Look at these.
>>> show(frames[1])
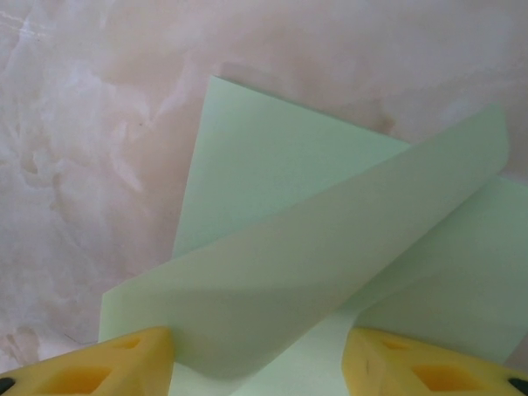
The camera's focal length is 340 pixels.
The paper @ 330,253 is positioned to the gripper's right.
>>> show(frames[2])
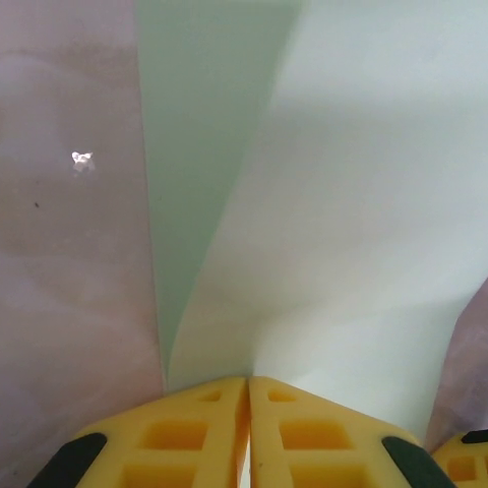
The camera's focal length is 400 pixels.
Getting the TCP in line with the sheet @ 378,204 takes 3.3 cm right and 3.8 cm up.
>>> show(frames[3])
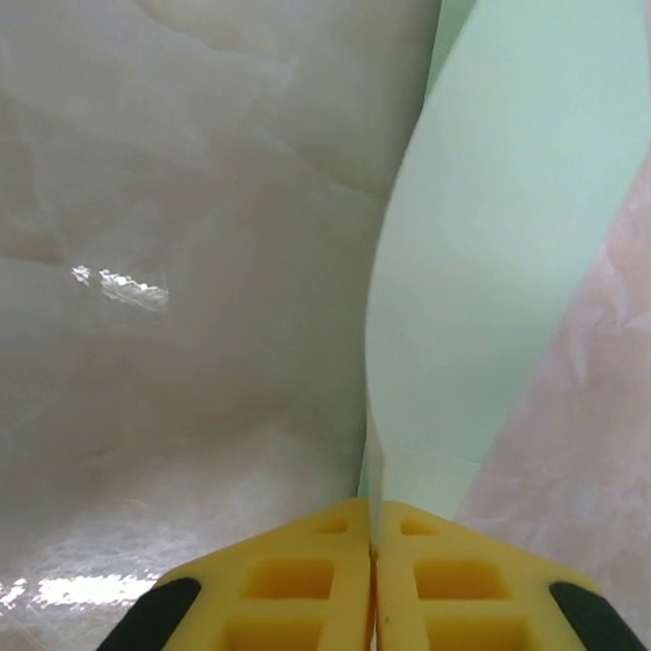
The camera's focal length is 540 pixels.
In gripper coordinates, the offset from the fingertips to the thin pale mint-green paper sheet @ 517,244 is 3.4 cm right, 3.3 cm up and 5.9 cm forward.
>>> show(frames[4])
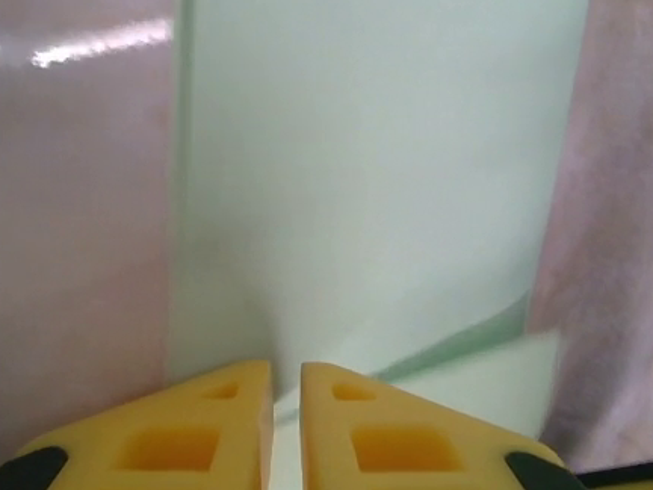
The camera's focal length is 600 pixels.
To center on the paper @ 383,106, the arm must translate right.
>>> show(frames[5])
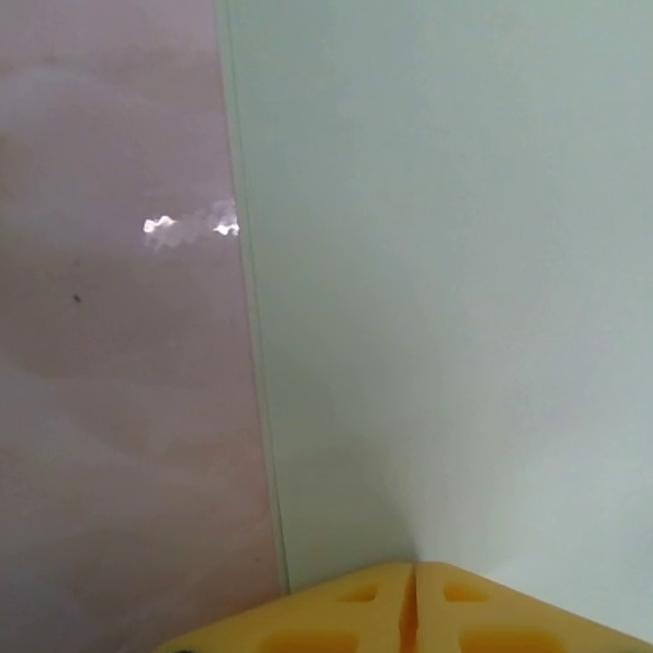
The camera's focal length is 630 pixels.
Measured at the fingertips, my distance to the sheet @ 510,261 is 5.1 cm.
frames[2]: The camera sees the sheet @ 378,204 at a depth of 9.8 cm.
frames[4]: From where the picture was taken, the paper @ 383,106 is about 9.9 cm away.
